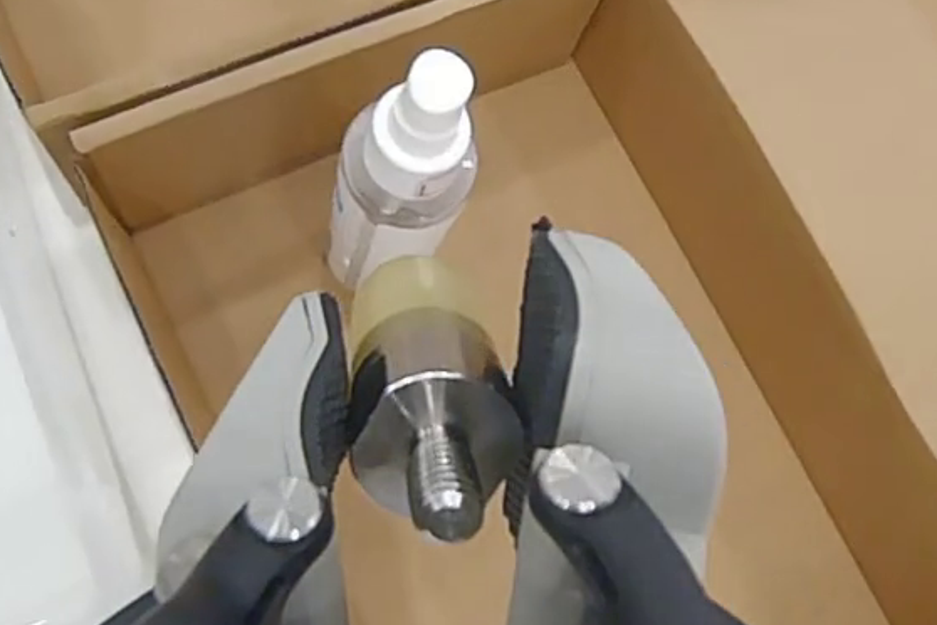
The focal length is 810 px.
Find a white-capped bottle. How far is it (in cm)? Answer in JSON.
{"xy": [410, 162], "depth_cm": 20.7}
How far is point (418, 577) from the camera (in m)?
0.290
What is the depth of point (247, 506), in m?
0.088
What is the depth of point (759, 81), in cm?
29.7
